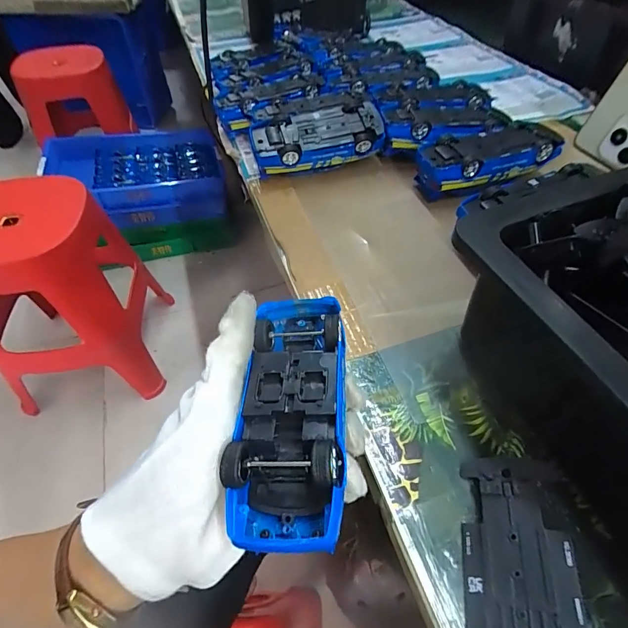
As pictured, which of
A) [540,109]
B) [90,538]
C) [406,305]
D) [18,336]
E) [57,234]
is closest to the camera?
[90,538]

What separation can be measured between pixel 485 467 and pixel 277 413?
12.0 cm

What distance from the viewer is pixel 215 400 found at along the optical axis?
18.6 cm

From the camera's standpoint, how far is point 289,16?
64.8cm

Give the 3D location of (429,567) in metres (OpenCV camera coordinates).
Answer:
(0.058, 0.127, 0.194)

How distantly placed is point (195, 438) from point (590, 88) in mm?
642

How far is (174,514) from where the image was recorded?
0.17 meters

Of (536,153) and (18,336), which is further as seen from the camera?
(18,336)

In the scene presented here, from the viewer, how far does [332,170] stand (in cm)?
40.7

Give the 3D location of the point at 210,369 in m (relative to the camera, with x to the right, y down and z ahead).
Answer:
(-0.052, 0.028, 0.193)

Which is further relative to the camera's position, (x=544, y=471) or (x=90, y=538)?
(x=544, y=471)

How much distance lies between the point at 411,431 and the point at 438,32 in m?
0.76

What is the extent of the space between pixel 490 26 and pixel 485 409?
1.20 metres

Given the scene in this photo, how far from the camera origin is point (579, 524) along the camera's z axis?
20.5cm

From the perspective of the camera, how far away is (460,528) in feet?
0.67

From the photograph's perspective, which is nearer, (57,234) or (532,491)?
(532,491)

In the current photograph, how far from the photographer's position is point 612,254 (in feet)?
0.61

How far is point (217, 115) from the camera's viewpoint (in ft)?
1.51

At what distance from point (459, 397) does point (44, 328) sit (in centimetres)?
130.1

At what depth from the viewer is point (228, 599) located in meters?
0.39

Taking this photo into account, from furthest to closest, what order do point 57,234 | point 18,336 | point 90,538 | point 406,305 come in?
1. point 18,336
2. point 57,234
3. point 406,305
4. point 90,538

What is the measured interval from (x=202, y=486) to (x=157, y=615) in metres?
0.31

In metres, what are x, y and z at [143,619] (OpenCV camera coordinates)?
(-0.162, 0.292, 0.369)
